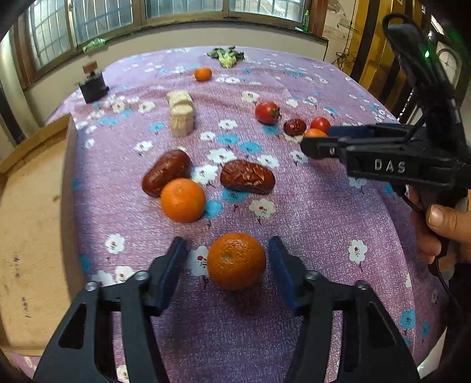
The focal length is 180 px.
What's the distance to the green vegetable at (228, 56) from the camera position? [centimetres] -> roughly 35.0 cm
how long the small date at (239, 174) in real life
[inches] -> roughly 1.7 in
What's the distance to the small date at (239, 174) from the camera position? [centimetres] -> roughly 14.0 cm
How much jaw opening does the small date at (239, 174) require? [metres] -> roughly 0.024 m
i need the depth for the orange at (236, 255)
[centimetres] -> roughly 9.7 cm
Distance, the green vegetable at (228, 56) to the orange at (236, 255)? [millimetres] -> roughly 446 mm
